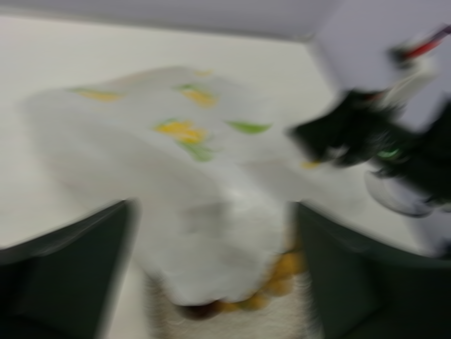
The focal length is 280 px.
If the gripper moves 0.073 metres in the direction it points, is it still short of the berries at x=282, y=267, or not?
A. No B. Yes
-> A.
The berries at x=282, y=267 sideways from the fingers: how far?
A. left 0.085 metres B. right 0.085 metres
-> B.
